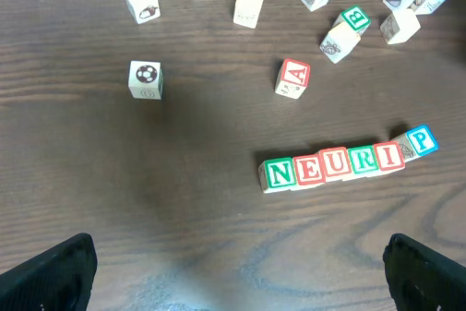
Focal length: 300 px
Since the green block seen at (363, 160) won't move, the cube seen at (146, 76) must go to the right in the image to meet it.
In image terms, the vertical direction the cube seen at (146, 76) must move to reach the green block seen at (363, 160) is down.
